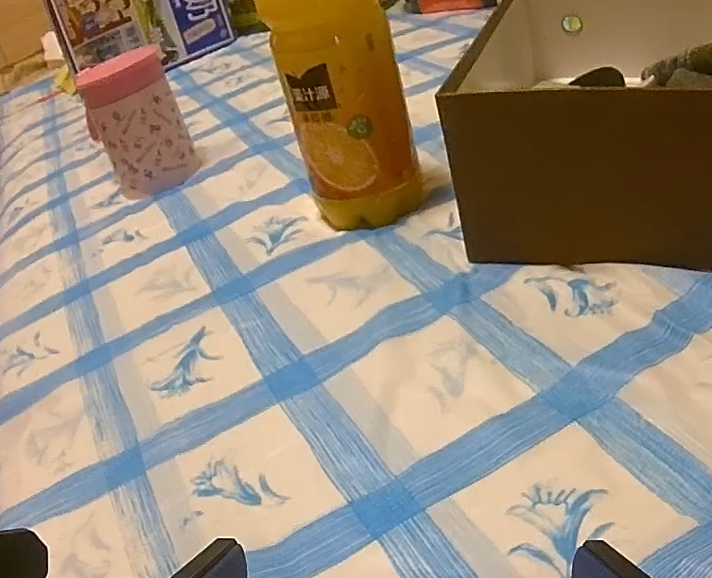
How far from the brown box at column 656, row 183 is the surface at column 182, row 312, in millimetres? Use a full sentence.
The surface at column 182, row 312 and the brown box at column 656, row 183 are 326 millimetres apart.

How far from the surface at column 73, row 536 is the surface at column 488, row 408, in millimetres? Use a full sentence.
The surface at column 488, row 408 and the surface at column 73, row 536 are 231 millimetres apart.

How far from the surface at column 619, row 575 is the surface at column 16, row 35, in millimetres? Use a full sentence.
The surface at column 16, row 35 and the surface at column 619, row 575 are 1933 millimetres apart.

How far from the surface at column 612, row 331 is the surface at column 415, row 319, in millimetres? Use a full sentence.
The surface at column 415, row 319 and the surface at column 612, row 331 are 116 millimetres apart.

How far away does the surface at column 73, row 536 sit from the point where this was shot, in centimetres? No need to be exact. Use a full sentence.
The camera sees the surface at column 73, row 536 at a depth of 34 centimetres.

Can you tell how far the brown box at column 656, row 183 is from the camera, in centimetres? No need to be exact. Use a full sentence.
The range from the camera to the brown box at column 656, row 183 is 37 centimetres.

